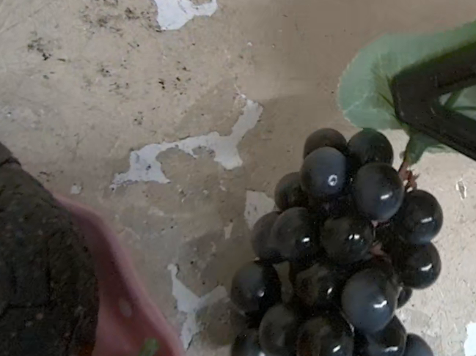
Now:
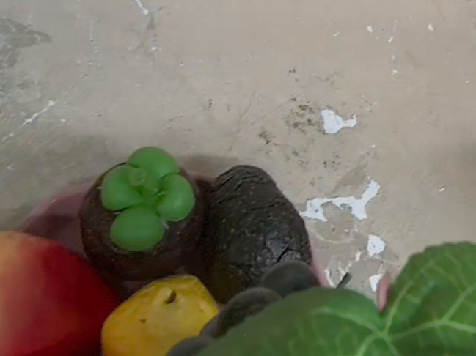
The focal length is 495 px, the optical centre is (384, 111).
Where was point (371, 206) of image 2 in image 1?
[248, 145]
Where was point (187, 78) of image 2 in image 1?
out of view
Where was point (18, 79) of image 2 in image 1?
out of view
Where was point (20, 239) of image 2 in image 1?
out of view
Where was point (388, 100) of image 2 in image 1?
out of view
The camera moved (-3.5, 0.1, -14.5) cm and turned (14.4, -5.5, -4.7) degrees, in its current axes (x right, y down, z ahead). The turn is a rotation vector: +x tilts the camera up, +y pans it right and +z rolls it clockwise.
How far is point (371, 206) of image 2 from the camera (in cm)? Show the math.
Same point in image 1: (248, 145)
Lens distortion: small, but non-square pixels can throw off triangulation
Depth ≈ 36.8 cm
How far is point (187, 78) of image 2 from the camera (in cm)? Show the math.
Same point in image 1: out of view, so can't triangulate
Depth ≈ 36.3 cm
